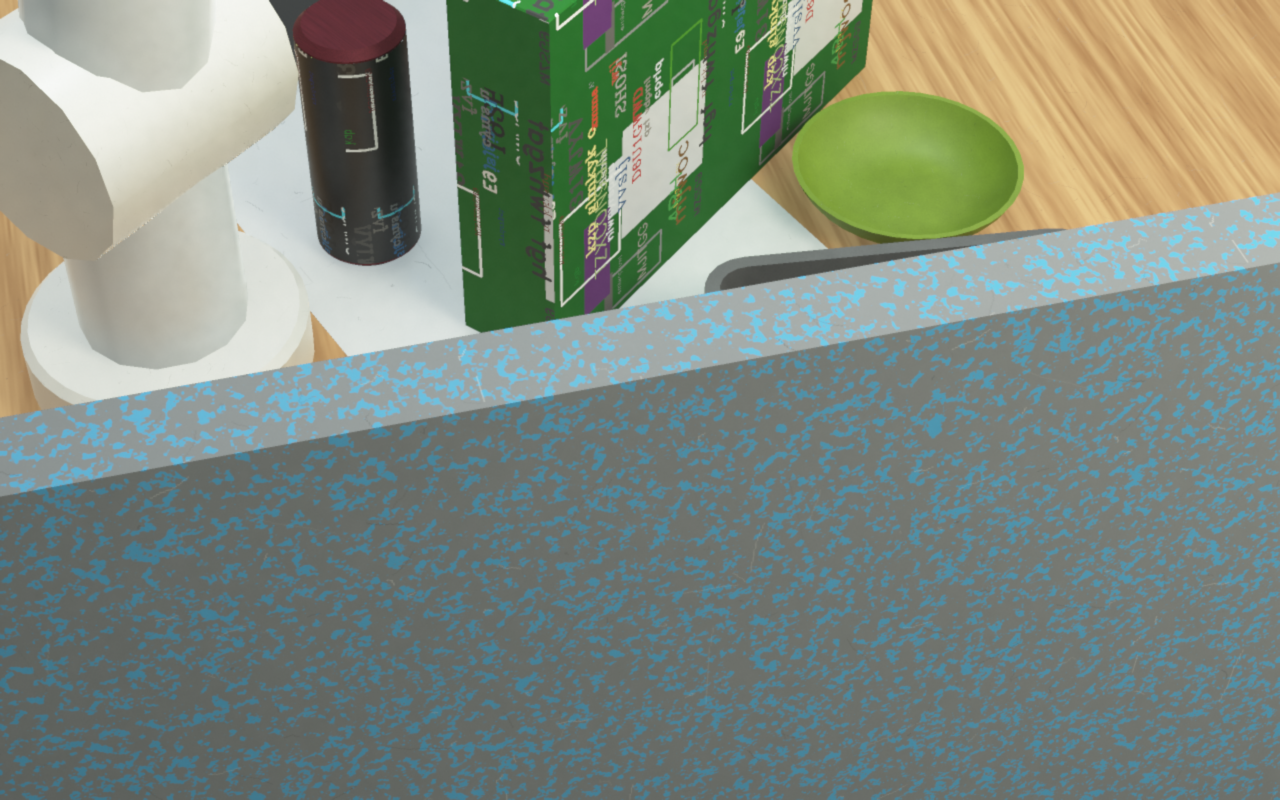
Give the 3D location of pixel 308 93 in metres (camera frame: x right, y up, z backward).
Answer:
(-0.157, 0.145, -1.014)

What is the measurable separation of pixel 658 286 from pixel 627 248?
1.61 inches

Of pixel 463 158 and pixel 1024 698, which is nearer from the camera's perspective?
pixel 1024 698

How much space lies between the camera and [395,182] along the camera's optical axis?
1051 mm

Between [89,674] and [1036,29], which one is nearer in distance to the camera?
[89,674]

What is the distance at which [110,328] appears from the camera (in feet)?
3.178

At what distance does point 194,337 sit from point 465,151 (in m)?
0.150

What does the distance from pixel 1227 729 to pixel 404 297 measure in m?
0.592

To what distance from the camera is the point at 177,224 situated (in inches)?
36.62

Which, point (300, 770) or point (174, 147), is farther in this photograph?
point (174, 147)

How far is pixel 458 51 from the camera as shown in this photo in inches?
36.75

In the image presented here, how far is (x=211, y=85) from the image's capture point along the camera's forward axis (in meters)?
0.891

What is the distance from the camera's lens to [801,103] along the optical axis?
3.778ft

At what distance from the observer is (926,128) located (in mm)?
1148

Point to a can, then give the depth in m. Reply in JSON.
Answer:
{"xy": [359, 129], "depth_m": 1.019}

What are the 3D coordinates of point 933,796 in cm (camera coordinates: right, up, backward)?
(7.5, -10.1, -54.6)

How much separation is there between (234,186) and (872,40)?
37.2cm

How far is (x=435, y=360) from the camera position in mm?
411
